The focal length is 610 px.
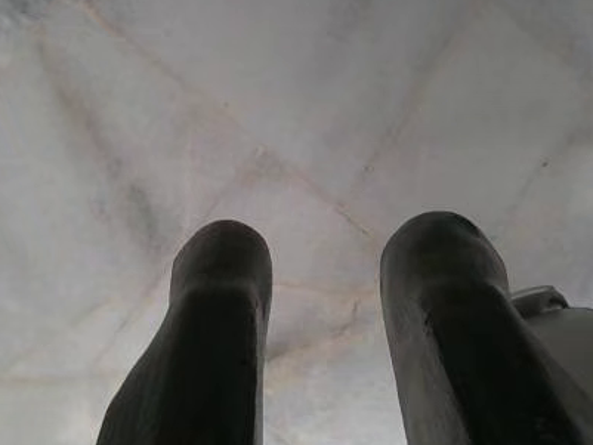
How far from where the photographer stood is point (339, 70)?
61.2 cm

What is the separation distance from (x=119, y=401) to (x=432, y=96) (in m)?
0.549

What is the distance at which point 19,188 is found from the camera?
0.679 metres

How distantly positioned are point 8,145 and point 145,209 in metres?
0.180

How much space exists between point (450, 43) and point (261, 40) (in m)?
0.188

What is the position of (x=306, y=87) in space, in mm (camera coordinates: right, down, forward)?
(10, -136, 617)

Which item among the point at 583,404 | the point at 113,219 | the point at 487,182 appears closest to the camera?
the point at 583,404

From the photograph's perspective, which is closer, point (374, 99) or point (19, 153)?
point (374, 99)

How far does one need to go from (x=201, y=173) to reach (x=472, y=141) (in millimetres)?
276

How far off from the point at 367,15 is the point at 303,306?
30.1 centimetres

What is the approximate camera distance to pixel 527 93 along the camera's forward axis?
1.922 feet

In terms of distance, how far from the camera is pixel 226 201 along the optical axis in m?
0.638

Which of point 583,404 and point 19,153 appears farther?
point 19,153

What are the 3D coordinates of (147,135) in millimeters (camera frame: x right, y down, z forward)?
(-160, -93, 648)

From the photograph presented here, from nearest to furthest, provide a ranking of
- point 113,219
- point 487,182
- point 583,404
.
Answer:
point 583,404, point 487,182, point 113,219

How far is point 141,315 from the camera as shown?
66.4 centimetres

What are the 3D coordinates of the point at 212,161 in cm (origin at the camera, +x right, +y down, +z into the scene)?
(-8.9, -6.3, 63.8)

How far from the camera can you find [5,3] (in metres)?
0.671

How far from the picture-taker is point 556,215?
588mm

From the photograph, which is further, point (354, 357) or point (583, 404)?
point (354, 357)

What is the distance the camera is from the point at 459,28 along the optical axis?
592 millimetres

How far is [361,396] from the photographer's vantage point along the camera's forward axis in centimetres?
63.1

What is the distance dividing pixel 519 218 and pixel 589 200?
0.065m
